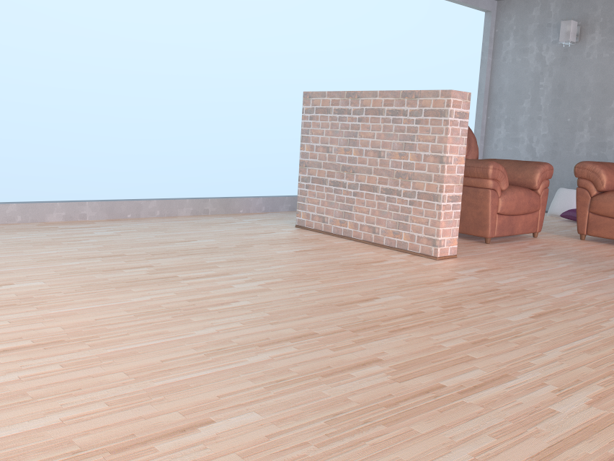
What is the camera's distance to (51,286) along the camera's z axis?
2883mm

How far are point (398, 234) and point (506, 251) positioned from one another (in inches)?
33.6

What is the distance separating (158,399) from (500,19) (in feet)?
23.5

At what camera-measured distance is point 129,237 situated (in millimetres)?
4188

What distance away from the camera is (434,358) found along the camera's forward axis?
220cm

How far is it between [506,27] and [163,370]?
6918 millimetres

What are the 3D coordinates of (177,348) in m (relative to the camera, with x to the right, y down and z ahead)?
(-0.43, 0.40, 2.17)

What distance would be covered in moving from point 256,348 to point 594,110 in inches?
233

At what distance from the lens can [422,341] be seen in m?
2.38

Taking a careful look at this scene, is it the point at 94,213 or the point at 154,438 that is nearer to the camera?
the point at 154,438

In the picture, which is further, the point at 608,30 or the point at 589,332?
the point at 608,30

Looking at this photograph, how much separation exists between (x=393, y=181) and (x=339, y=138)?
606mm

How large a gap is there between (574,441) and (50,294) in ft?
6.91

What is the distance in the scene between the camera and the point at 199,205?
541cm

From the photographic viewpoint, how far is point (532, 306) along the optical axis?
2991 mm

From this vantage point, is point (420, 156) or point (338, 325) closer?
point (338, 325)

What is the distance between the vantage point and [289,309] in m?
2.71

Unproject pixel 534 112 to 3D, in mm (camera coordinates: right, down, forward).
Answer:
(2658, -1373, 7378)

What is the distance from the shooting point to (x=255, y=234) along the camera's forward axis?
462 cm

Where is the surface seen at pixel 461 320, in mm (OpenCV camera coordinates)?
(653, 380, 2685)

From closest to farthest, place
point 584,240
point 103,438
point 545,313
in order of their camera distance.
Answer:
point 103,438 → point 545,313 → point 584,240

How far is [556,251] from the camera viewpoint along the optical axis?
15.1 feet

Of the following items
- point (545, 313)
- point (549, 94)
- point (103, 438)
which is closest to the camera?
point (103, 438)
